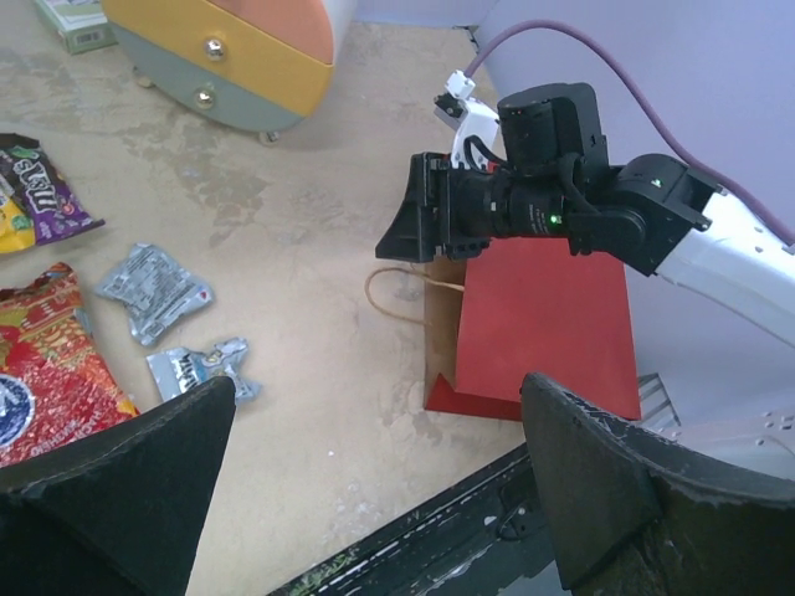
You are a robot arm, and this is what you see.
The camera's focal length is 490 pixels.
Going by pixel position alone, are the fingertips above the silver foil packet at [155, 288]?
No.
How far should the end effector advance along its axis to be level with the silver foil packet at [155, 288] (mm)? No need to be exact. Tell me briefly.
266 mm or so.
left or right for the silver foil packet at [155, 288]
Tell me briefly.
Left, as far as I can tell.
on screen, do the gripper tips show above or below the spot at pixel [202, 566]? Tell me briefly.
The gripper tips appear above the spot at pixel [202, 566] in the camera image.
